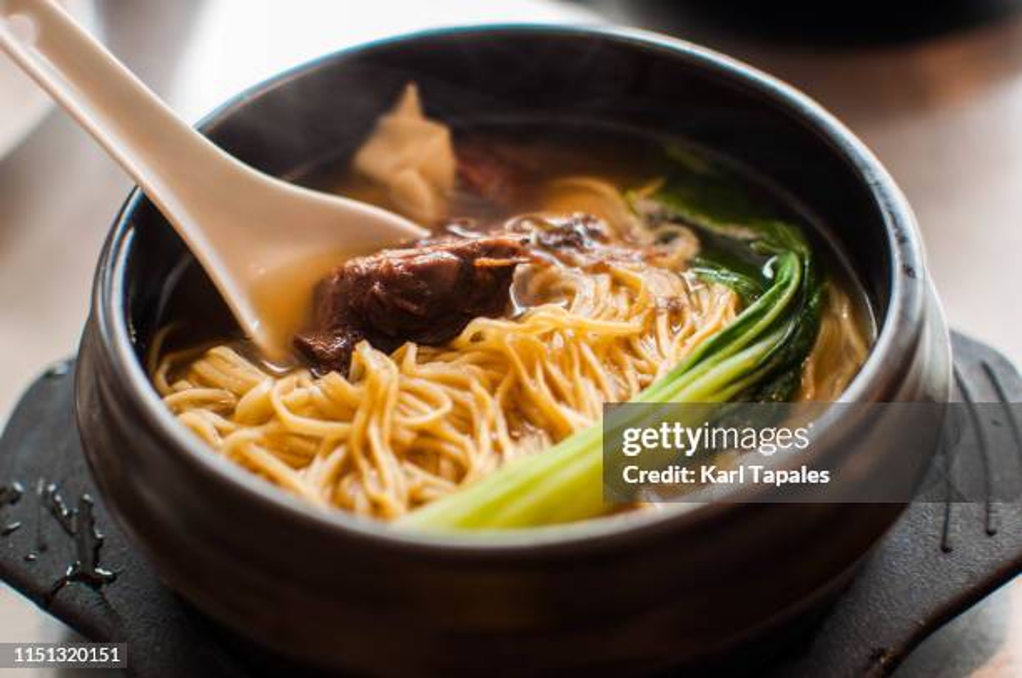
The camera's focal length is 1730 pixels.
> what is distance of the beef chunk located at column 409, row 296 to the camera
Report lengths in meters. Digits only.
0.372
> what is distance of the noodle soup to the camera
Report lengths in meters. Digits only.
0.385
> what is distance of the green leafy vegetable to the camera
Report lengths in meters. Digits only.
0.347
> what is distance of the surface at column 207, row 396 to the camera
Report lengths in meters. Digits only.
0.361
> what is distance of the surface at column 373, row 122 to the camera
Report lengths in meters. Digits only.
0.433
